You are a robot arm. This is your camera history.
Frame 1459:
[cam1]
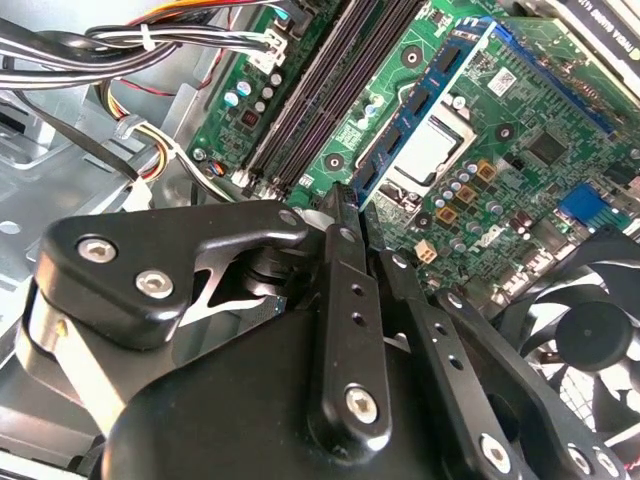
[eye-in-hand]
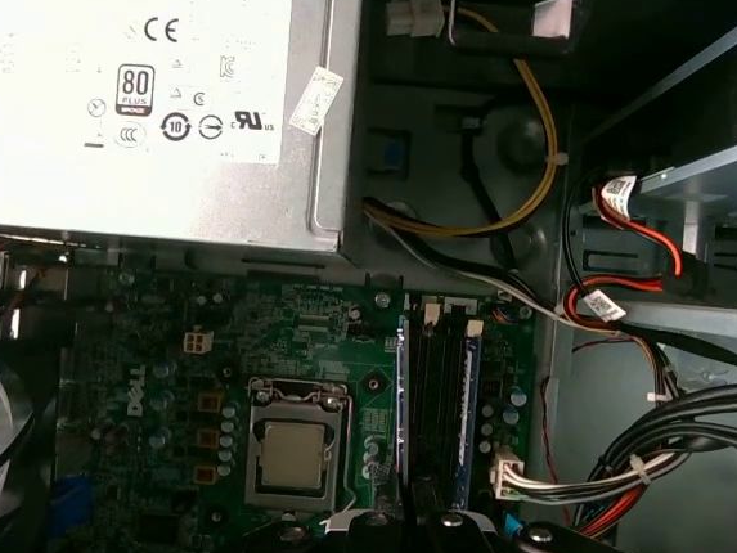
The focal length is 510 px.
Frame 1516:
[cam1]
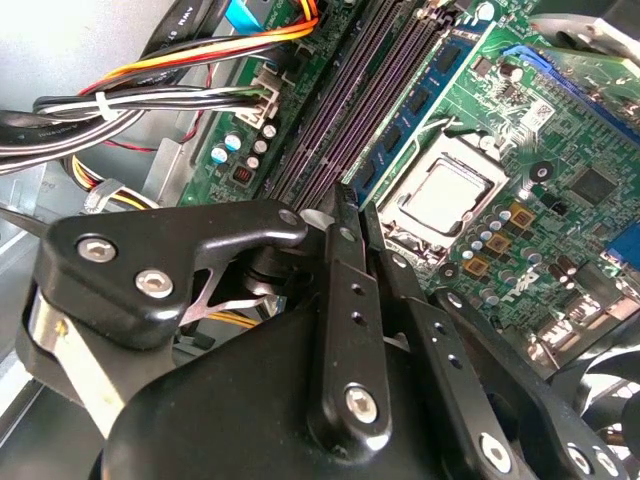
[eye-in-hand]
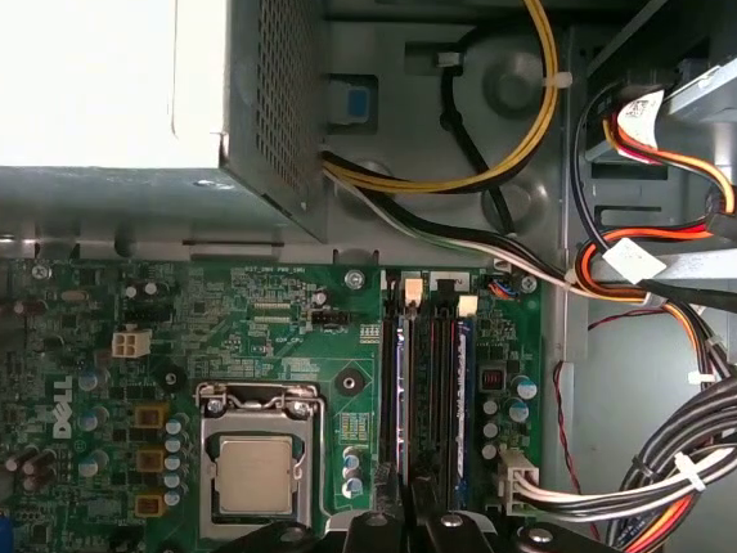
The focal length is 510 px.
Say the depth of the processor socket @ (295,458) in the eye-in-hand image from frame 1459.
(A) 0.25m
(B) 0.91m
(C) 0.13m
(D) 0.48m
(A)
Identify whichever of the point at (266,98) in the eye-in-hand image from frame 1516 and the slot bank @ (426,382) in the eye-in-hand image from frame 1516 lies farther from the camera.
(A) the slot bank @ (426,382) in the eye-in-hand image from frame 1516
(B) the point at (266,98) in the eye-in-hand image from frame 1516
(A)
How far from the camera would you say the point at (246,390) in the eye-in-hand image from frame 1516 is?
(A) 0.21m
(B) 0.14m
(A)
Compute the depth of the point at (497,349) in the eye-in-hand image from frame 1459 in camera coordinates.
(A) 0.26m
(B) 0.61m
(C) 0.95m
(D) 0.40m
(A)
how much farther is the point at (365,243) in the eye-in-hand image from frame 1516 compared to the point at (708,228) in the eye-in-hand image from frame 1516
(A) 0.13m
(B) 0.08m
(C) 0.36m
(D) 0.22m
(B)
